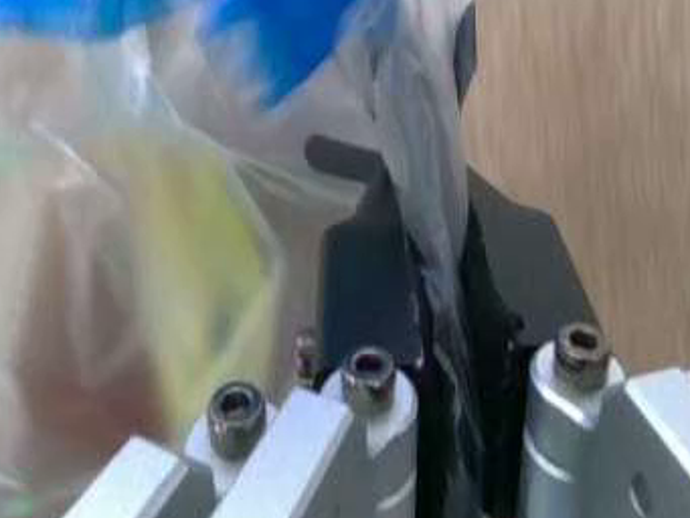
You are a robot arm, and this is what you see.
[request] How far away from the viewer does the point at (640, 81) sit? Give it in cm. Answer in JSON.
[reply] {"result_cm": 37.1}
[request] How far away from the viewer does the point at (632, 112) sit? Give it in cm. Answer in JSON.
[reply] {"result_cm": 36.9}
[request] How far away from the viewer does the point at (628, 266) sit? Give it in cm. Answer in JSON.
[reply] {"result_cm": 34.9}
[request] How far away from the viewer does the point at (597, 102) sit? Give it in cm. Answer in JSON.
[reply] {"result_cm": 37.9}
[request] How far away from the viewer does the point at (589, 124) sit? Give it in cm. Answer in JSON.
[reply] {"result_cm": 37.8}
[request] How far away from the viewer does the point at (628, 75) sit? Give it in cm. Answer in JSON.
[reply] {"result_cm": 37.5}
